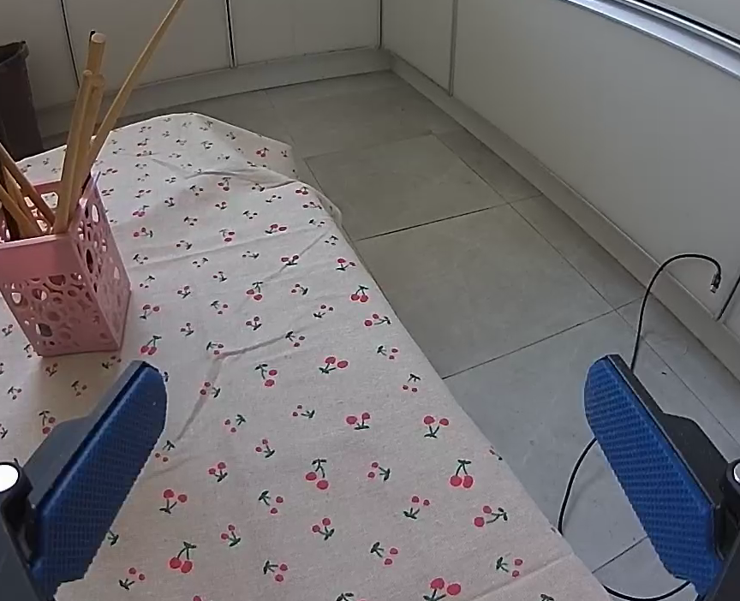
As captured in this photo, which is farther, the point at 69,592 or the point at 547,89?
the point at 547,89

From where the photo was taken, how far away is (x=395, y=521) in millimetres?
254

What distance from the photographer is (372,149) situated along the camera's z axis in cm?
106.3

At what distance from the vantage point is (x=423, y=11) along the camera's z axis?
3.409ft

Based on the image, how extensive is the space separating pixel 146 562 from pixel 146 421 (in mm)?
187

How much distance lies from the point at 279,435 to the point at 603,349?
0.52 metres

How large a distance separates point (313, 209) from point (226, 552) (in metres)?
0.30

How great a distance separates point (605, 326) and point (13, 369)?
69.8 cm

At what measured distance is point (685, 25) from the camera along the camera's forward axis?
0.47 m

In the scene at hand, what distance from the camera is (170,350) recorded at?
1.101 ft

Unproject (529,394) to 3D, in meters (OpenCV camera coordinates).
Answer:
(0.193, 0.118, 0.621)

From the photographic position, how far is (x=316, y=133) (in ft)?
3.66

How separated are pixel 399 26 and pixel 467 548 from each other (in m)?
1.23

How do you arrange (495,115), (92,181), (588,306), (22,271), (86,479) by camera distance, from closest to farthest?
(86,479)
(22,271)
(92,181)
(588,306)
(495,115)

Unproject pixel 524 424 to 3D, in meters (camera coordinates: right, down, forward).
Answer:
(0.179, 0.149, 0.592)

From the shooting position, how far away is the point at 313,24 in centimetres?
120.3

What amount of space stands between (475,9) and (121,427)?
3.215ft

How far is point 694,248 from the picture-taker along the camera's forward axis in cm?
58.0

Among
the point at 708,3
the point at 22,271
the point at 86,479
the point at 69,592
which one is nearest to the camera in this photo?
the point at 86,479

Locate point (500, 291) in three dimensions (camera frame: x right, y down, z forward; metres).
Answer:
(0.189, -0.011, 0.751)

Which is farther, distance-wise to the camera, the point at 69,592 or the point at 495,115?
the point at 495,115

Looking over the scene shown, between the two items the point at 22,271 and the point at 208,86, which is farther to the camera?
the point at 208,86

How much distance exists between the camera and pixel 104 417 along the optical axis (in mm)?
85
